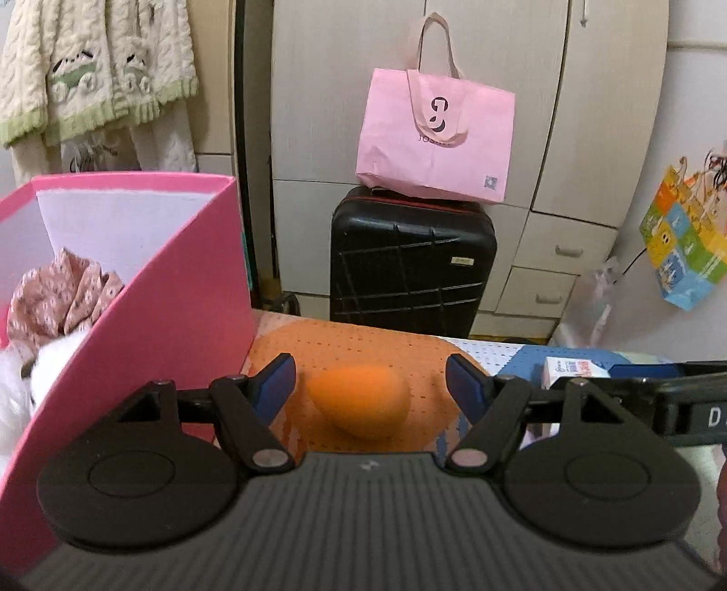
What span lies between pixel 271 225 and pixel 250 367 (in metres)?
0.862

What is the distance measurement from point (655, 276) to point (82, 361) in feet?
3.420

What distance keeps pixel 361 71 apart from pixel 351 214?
346 mm

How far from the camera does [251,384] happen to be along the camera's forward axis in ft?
0.353

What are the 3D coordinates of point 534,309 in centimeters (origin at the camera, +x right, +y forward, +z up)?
(56.7, 105.3, -9.6)

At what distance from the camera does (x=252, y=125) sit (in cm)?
83.5

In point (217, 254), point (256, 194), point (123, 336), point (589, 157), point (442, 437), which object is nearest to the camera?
point (123, 336)

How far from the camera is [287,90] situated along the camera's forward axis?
27.96 inches

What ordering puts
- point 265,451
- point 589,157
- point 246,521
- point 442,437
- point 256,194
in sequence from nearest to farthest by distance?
point 246,521
point 265,451
point 442,437
point 589,157
point 256,194

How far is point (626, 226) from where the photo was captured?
0.820 meters

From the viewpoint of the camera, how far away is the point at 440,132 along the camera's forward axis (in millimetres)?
642

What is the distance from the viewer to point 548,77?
62.5cm

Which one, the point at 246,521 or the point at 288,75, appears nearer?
the point at 246,521

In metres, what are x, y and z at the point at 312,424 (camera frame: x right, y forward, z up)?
(-0.030, 0.174, -0.079)

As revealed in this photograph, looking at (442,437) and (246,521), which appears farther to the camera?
(442,437)

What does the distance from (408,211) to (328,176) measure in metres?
0.264

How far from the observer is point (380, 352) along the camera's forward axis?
0.727ft

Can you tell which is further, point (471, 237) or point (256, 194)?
point (256, 194)

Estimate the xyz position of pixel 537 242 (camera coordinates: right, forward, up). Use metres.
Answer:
(0.497, 0.903, 0.115)

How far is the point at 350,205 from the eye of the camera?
0.710 metres

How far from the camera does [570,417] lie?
0.070m

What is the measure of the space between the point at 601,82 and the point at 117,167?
60.22 inches

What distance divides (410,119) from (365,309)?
432mm
